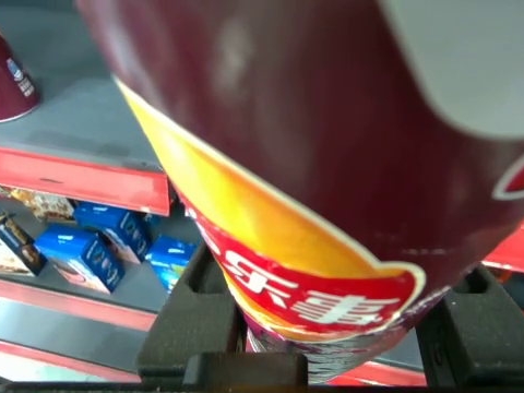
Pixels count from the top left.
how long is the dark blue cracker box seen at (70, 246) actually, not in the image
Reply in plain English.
I'd say 15.9 cm.

